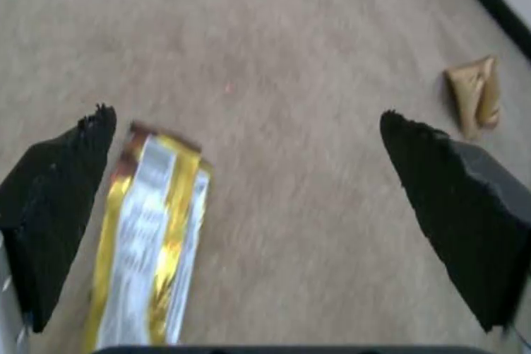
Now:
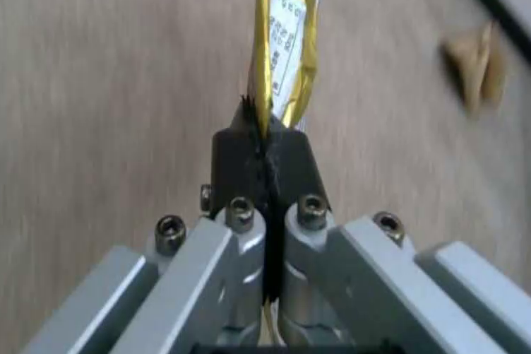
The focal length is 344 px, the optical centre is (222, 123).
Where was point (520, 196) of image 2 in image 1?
hidden
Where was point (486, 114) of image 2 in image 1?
[490, 138]
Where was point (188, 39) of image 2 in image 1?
[188, 54]
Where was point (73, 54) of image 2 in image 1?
[102, 59]
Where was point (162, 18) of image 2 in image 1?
[169, 37]
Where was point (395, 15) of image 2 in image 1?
[396, 43]
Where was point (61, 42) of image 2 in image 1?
[94, 50]
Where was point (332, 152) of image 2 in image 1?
[304, 149]
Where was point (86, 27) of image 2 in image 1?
[112, 41]
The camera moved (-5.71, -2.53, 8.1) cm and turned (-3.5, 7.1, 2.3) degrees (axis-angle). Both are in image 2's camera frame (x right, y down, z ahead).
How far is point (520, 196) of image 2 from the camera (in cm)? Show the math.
In image 1: hidden, so can't triangulate
Estimated depth ≈ 53.3 cm
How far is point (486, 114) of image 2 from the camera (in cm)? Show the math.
In image 1: (490, 138)
Lens distortion: small
Corrected for the turn = (490, 138) rotated by (3.5, -7.1, -2.3) degrees = (427, 108)
Parallax in x = 427 − 486 = -59 px
Pixels from centre = 427 − 222 = 205 px
Depth = (focal length × move right − pixels from centre × move ahead) ÷ parallax = (344 × (-5.71) − 205 × 8.1) ÷ (-59) = (-1964.24 − 1660.5) ÷ (-59) = -3624.74 ÷ (-59) = 61.4 cm
